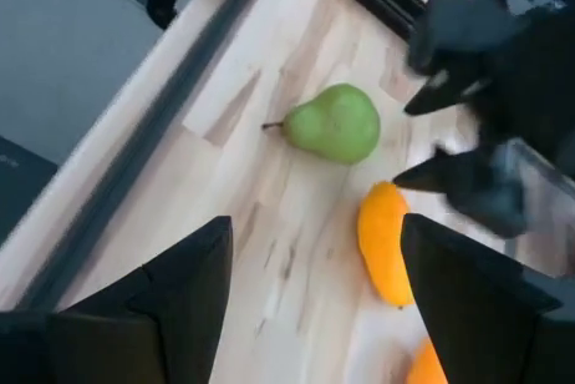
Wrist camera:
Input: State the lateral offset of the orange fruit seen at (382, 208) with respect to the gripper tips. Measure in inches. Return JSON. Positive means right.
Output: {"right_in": 3.3}
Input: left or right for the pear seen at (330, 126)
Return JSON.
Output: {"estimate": "right"}
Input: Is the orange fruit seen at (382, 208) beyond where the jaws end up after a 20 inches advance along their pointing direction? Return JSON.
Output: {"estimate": false}
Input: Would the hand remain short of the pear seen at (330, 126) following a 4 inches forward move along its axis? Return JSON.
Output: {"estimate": true}
